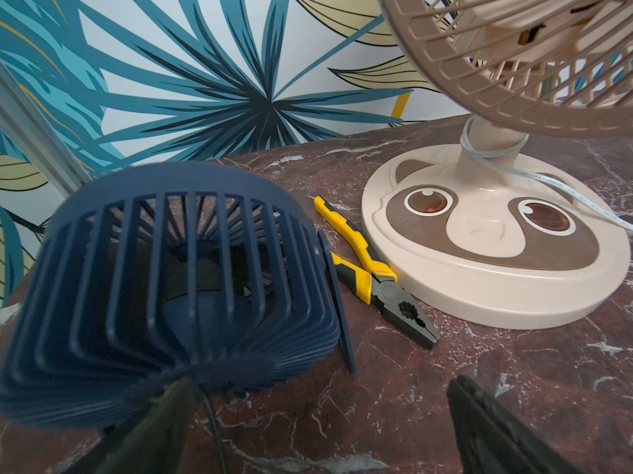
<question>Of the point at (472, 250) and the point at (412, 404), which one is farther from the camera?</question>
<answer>point at (472, 250)</answer>
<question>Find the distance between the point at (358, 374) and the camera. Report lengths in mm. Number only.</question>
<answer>181</answer>
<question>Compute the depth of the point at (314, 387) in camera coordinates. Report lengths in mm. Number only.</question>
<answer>179</answer>
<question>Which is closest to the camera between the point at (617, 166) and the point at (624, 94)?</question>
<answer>point at (624, 94)</answer>
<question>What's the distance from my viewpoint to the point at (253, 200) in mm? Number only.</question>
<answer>105</answer>
